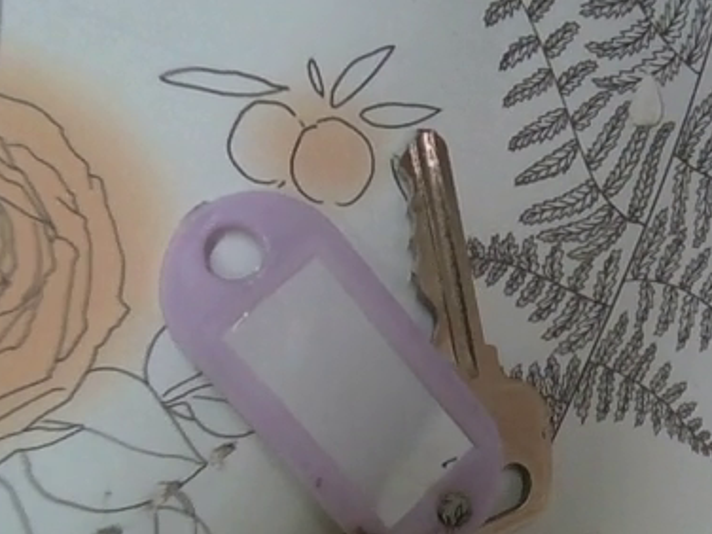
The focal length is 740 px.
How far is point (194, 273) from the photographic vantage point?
3.36 inches

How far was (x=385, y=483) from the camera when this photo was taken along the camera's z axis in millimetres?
89

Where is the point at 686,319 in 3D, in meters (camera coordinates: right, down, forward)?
(0.050, 0.008, 0.108)

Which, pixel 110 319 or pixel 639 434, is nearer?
pixel 110 319

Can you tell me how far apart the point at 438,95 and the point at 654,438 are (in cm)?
5.9

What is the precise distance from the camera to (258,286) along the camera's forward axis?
0.087 m

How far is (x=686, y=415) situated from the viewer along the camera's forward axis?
10.7 centimetres

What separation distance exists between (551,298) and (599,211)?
15mm

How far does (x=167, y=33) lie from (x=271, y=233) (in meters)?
0.024

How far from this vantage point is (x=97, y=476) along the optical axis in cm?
8.2

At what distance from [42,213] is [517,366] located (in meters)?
0.060

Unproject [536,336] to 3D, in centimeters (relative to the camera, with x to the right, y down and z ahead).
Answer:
(2.5, 0.9, 9.9)

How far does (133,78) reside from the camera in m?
0.084

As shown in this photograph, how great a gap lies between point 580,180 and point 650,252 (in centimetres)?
1.6

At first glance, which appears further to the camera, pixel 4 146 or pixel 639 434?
pixel 639 434

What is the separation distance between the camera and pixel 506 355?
0.321 ft

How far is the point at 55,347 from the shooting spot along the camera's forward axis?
8.1 cm

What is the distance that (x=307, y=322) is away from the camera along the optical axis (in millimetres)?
89

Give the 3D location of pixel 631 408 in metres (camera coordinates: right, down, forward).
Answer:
(0.041, 0.021, 0.104)

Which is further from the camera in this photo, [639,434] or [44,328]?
[639,434]

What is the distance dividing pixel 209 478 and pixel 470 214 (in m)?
0.046
